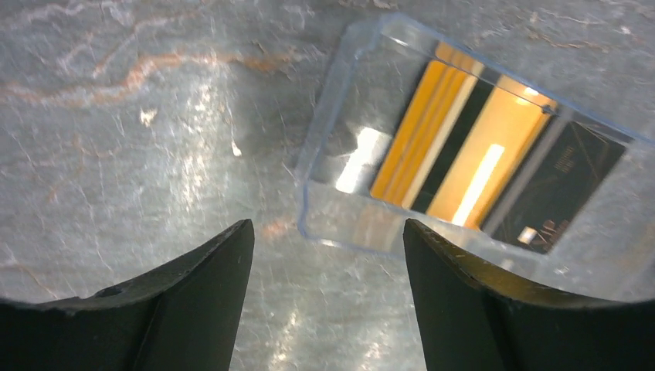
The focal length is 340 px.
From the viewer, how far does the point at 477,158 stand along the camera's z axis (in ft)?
0.68

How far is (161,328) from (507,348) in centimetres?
6.9

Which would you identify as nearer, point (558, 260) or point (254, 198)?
point (254, 198)

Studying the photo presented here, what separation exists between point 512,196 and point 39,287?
307 millimetres

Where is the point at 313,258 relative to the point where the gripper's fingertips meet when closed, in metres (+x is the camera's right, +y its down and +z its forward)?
(-0.011, 0.030, 0.079)

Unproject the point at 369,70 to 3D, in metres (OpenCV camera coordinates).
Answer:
(0.020, -0.064, 0.183)

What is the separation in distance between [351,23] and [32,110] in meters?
0.17

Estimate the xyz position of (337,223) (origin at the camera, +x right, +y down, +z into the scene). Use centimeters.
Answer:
(0.3, 2.4, 22.1)

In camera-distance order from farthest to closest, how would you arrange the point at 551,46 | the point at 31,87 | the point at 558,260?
1. the point at 558,260
2. the point at 551,46
3. the point at 31,87

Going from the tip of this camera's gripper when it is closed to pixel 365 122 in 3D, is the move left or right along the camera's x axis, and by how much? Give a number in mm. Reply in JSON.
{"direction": "right", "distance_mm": 21}

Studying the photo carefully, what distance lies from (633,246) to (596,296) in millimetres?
54

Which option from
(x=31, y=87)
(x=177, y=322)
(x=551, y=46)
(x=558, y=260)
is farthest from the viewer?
(x=558, y=260)

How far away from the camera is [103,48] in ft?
0.53

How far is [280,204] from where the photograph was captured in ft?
0.69

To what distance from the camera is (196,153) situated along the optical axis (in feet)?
0.62

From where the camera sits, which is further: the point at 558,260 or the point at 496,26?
the point at 558,260

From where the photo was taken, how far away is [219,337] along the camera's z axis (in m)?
0.10

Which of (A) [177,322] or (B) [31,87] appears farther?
(B) [31,87]

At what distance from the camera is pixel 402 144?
0.20 metres

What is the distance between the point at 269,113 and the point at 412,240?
0.10 meters

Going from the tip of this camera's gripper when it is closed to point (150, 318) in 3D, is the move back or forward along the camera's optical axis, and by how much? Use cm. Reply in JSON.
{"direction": "back", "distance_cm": 8.5}

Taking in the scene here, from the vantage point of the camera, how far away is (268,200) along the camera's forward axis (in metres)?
0.21

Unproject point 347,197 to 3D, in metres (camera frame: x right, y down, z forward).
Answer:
(0.009, 0.007, 0.214)

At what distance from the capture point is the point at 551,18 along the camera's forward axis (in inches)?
7.28

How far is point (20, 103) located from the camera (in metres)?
0.17

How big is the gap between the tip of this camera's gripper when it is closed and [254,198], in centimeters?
7.3

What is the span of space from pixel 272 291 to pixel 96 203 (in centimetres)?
12.1
